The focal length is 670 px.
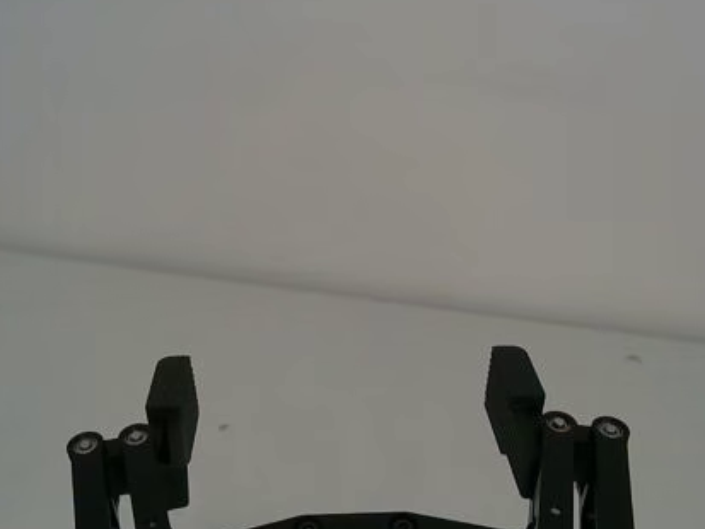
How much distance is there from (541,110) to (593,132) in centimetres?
3.6

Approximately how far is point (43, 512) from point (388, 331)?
0.240 m

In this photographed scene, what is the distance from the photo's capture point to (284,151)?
1.525 feet

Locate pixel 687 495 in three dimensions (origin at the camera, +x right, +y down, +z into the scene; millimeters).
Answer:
(174, 121, 350)

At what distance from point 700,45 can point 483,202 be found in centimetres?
15.4

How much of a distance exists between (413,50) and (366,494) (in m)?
0.266

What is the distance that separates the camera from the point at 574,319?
49.7 cm

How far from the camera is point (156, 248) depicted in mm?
512

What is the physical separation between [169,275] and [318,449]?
20.7 centimetres

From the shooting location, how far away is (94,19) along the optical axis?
1.433 feet

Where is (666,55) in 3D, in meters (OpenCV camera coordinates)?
(0.185, -0.123, 0.411)

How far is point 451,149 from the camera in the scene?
451 millimetres

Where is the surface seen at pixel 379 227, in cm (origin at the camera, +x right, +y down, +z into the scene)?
(1.9, -2.6, 48.4)

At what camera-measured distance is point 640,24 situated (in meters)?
0.404

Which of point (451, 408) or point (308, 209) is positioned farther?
point (308, 209)

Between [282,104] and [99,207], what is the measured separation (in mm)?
166

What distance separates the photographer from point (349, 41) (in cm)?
42.6

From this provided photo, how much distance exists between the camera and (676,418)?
1.328 feet

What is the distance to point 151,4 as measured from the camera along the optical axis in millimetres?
428

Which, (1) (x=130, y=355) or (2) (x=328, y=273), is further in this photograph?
(2) (x=328, y=273)

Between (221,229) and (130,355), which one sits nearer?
(130,355)
